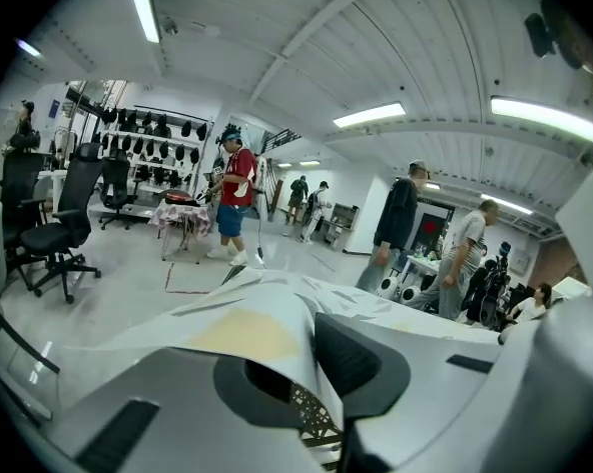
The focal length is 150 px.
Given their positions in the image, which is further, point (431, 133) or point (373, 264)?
point (431, 133)

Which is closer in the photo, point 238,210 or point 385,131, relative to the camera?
point 238,210

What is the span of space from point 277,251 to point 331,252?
1562 millimetres

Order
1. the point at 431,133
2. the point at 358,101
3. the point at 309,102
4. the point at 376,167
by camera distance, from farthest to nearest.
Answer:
1. the point at 376,167
2. the point at 309,102
3. the point at 358,101
4. the point at 431,133

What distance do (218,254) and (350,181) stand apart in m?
4.014

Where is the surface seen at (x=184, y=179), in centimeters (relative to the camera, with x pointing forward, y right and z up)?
(219.4, -190.9, 97.1)

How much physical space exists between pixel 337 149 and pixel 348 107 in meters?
1.726

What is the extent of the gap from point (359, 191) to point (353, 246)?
159.4cm

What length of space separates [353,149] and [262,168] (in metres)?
3.167

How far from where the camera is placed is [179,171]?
2090mm

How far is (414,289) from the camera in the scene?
178.5cm

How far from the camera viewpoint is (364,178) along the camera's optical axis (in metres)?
3.871

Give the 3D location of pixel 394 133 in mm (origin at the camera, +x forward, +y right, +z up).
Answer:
(2050, 1682, 1830)

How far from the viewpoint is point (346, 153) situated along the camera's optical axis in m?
4.031

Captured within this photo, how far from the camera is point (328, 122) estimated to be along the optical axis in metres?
2.872

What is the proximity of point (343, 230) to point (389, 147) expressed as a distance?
243.1 centimetres

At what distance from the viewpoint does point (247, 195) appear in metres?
1.636

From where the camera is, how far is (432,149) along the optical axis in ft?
6.859

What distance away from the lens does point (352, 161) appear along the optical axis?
4.189 m

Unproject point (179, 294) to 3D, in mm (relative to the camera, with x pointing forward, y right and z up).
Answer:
(1066, -990, -484)

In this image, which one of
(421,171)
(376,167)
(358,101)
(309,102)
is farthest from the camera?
(376,167)

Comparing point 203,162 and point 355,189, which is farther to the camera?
point 355,189

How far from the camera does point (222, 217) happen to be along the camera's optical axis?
5.431 feet
